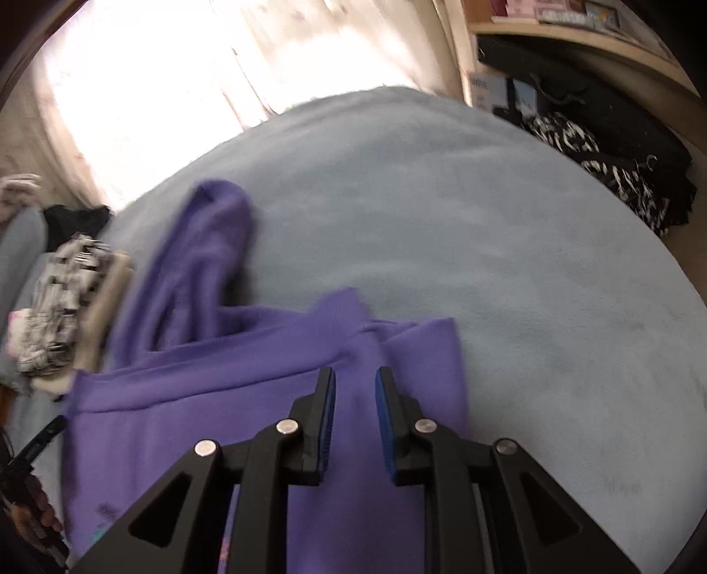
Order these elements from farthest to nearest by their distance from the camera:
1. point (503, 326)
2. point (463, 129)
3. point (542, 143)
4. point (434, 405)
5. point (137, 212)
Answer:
point (137, 212) → point (463, 129) → point (542, 143) → point (503, 326) → point (434, 405)

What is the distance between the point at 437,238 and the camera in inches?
9.69

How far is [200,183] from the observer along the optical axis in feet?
1.162

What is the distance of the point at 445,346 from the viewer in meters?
0.163

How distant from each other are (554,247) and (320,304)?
0.221 m

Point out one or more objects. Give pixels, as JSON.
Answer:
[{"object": "hoodie", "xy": [199, 397]}]

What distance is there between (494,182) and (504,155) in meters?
0.094

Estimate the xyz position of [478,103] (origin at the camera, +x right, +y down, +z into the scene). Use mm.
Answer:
(501, -815, 785)

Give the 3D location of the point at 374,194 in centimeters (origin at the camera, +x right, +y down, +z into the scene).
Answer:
(2.5, -13.7, 31.7)

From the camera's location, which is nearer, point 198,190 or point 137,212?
point 198,190

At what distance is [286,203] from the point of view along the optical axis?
36.1 centimetres

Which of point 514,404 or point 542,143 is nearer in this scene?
point 514,404

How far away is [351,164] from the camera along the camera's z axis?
1.259ft

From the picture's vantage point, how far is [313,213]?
326mm

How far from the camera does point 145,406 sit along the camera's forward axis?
163 millimetres

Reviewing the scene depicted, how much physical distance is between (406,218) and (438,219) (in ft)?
0.112

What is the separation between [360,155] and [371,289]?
0.930 ft

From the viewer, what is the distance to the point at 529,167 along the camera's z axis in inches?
11.21
